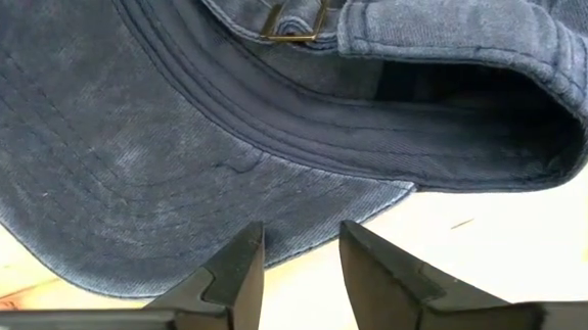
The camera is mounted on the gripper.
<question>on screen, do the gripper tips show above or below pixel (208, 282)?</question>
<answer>Above.</answer>
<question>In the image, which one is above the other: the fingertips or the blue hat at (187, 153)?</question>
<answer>The blue hat at (187, 153).</answer>
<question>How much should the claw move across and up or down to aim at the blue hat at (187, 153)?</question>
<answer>4.3 centimetres left, 2.3 centimetres up.</answer>
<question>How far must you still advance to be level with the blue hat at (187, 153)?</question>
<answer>2.0 centimetres.</answer>
